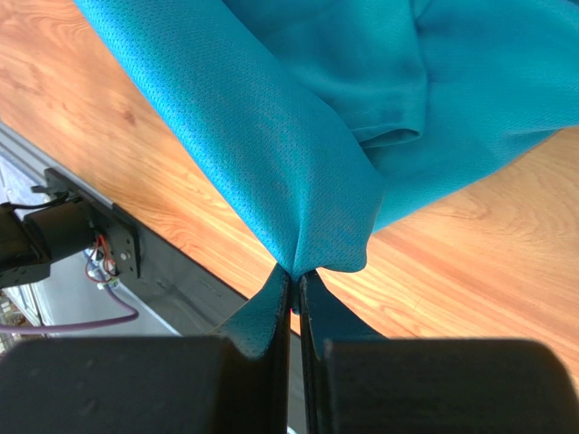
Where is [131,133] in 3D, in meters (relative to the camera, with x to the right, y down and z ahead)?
(-0.149, -0.079, 0.370)

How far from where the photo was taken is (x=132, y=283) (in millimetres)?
485

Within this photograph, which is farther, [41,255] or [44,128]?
[44,128]

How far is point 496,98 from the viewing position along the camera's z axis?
6.43 inches

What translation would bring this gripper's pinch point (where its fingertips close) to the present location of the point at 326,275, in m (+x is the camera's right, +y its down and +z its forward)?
(0.023, 0.025, 0.126)

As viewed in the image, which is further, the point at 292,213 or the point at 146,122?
the point at 146,122

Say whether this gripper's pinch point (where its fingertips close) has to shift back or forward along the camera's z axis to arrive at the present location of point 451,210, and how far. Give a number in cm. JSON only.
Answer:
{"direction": "forward", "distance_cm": 5.1}

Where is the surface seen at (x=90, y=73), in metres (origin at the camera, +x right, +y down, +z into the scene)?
(-0.190, -0.138, 0.374)

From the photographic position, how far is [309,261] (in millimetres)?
130

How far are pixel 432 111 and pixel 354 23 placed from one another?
6.0 cm

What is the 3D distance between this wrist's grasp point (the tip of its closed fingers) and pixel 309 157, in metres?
0.04

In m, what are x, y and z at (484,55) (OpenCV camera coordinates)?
(0.084, -0.070, 0.165)

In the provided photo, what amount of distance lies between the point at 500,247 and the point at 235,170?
139 millimetres

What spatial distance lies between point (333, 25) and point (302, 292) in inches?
6.07

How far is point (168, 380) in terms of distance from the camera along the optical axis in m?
0.03

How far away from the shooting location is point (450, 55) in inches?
6.82

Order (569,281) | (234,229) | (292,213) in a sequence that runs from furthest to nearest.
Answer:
(234,229) > (569,281) > (292,213)

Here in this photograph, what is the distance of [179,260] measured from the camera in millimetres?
397

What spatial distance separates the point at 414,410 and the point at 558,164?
175 mm

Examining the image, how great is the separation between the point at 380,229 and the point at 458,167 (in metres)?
0.07

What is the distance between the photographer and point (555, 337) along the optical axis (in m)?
0.19

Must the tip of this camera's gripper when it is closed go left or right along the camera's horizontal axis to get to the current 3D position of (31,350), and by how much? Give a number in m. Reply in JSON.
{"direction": "left", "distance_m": 0.025}

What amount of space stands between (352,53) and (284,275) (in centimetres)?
13.2

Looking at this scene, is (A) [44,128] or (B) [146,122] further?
(A) [44,128]

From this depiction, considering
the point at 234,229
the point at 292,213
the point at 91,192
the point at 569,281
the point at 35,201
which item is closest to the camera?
the point at 292,213

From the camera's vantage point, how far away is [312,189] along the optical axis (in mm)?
139

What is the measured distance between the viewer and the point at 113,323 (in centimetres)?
52.3
